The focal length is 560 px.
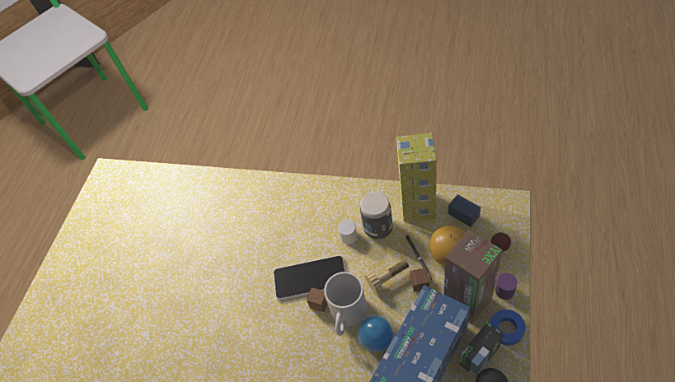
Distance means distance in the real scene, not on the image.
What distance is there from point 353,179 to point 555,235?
110.5 centimetres

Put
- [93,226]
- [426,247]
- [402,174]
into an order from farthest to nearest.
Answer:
[93,226] → [426,247] → [402,174]

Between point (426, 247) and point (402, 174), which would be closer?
point (402, 174)

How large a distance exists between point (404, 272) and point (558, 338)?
38.48 inches

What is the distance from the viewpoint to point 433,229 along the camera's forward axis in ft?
3.924

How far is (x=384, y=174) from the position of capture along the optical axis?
233.3cm

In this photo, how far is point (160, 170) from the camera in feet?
4.594

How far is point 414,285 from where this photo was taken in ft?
3.591

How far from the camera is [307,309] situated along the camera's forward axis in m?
1.129

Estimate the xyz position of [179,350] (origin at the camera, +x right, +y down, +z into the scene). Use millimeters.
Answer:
(-319, 321, 1117)

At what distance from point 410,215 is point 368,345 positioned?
30.7 cm

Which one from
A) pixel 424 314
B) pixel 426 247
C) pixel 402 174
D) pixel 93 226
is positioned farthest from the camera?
pixel 93 226

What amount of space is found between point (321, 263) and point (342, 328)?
0.532 feet

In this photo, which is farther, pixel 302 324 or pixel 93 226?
pixel 93 226

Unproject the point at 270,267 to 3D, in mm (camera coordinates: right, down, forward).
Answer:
(-144, 164, 1198)

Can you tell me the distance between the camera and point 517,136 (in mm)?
2353

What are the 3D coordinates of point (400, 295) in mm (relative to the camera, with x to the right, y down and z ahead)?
(128, 211, 1119)

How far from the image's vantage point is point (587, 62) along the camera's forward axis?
253.8 centimetres

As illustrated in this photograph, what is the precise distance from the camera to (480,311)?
3.496 ft

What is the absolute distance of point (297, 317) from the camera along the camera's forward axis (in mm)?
1123

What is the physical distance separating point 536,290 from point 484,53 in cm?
123.0

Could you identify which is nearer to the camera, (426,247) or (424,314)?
(424,314)

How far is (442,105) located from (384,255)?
1.478 meters
